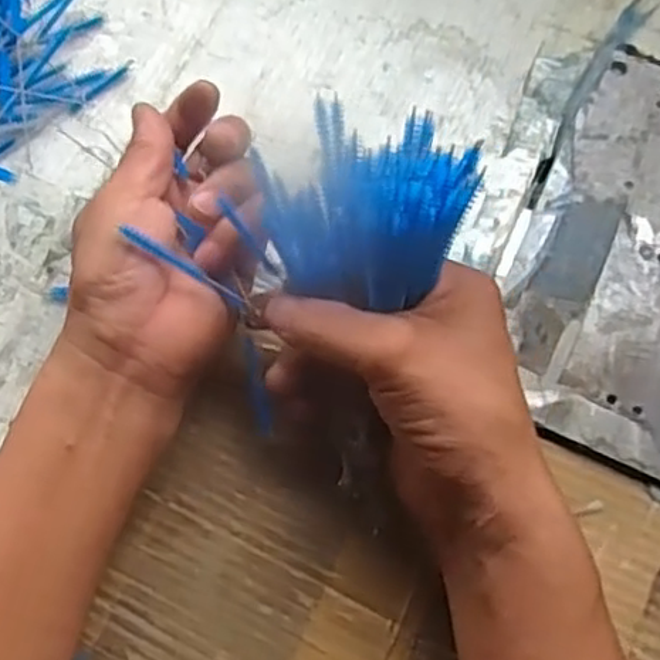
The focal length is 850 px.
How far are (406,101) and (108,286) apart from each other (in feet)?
0.75

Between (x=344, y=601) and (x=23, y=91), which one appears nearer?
(x=344, y=601)

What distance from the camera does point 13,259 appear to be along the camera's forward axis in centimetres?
43.3

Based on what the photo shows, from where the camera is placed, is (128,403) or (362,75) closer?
(128,403)

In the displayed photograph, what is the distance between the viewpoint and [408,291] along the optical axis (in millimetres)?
339

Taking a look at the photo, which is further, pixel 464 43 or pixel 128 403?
pixel 464 43

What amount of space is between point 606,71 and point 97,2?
30.2 centimetres

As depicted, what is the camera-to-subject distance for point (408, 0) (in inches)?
20.41

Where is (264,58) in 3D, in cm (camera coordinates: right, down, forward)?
(-3.9, -16.1, 49.5)

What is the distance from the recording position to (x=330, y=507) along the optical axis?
0.39m

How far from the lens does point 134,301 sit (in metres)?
0.35

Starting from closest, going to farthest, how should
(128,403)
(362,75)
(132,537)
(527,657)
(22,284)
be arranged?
(527,657) → (128,403) → (132,537) → (22,284) → (362,75)

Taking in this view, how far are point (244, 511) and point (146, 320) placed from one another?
10.5 cm

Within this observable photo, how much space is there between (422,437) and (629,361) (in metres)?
0.15

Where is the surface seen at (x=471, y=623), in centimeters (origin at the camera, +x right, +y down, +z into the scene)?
(5.2, 11.0, 33.3)

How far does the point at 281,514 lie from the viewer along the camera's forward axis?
0.39 metres

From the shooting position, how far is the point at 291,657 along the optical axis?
0.37 meters

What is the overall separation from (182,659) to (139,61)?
32.6cm

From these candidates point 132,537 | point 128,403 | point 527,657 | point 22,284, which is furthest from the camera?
point 22,284

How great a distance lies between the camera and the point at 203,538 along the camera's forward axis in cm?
38.9

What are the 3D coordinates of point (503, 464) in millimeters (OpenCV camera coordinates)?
(62, 49, 323)

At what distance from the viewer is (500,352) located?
1.137 ft

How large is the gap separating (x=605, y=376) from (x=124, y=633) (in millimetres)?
253
